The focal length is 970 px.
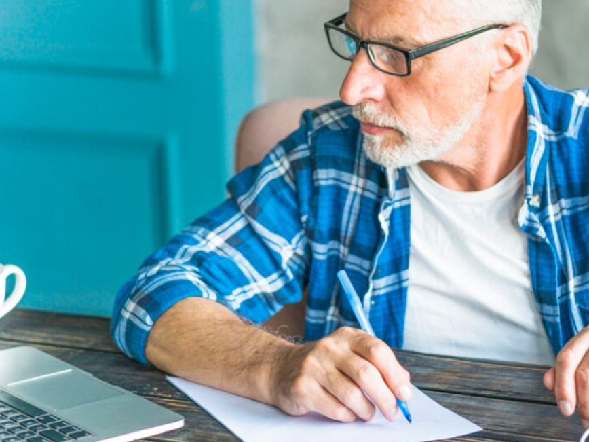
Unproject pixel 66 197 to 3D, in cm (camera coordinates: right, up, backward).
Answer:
(-70, 7, -302)

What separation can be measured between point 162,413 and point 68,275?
6.88ft

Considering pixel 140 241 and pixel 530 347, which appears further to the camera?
pixel 140 241

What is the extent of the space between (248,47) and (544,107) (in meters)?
1.37

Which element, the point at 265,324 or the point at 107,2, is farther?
the point at 107,2

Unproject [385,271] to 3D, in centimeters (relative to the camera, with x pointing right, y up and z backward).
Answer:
(15, -8, -163)

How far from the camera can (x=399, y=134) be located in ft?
5.04

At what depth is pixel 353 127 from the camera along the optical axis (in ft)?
5.52

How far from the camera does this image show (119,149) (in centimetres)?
291

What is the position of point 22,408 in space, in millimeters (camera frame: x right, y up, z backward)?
(-317, -218, -1145)

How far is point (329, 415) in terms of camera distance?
110cm

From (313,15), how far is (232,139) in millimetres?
424

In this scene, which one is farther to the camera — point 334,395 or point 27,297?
point 27,297

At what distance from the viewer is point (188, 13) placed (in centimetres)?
275

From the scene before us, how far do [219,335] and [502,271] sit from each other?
0.52 meters

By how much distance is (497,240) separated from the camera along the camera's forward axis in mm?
1584

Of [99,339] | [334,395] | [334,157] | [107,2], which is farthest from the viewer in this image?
[107,2]

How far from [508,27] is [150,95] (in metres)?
1.48

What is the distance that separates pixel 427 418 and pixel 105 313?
7.27 ft

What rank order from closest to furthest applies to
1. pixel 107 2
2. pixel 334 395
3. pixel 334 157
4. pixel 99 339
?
pixel 334 395 < pixel 99 339 < pixel 334 157 < pixel 107 2

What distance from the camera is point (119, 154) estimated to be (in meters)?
2.91

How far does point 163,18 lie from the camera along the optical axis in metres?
2.75

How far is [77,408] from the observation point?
44.9 inches
